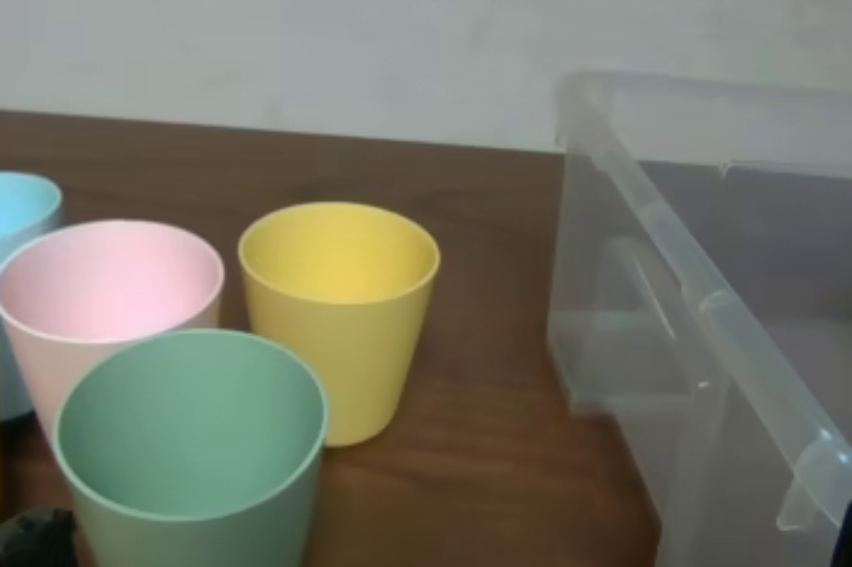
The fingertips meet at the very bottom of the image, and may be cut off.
In a straight line, how far is the container @ column 763, row 203 from the fingertips?
About 34.7 centimeters
quick check: the green cup @ column 188, row 431 left or right of the tool tip
Left
How far in front of the end effector tip, along its axis, is the green cup @ column 188, row 431?
About 14.5 centimeters
